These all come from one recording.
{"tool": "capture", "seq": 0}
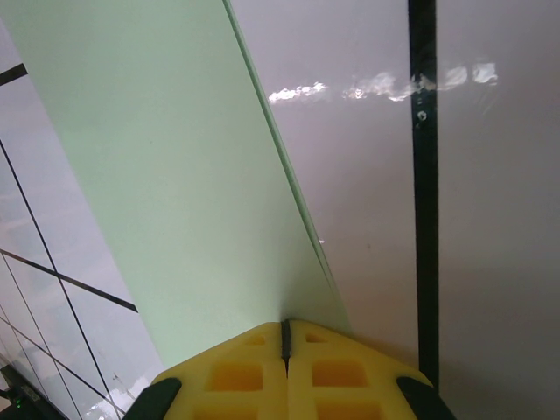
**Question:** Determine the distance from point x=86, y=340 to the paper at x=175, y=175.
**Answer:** 168 mm.

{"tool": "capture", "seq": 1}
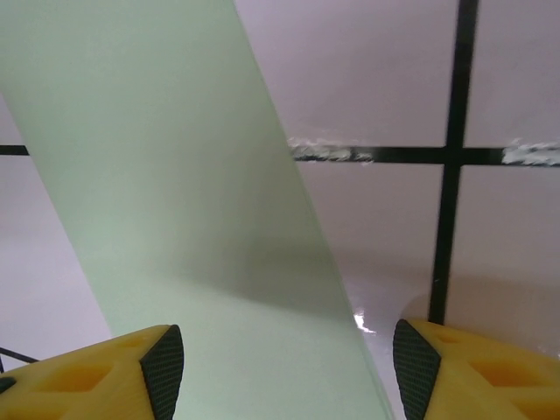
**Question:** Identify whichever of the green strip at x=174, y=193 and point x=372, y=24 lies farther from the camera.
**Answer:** The green strip at x=174, y=193.

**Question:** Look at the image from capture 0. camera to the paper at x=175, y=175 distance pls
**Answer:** 98 mm.

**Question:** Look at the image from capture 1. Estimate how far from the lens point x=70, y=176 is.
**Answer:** 125 mm.

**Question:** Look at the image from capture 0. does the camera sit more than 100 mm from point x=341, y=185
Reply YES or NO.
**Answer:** NO.

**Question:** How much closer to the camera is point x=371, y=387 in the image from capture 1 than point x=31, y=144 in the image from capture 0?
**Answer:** 49 mm.

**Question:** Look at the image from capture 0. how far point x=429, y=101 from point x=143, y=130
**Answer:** 77 mm.

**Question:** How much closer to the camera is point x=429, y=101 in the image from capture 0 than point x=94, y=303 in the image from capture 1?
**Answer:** 83 mm.

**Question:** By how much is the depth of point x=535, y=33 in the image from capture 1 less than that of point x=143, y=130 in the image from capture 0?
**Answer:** 32 mm.

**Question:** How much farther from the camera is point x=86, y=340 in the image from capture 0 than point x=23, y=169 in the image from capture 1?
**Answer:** 77 mm.

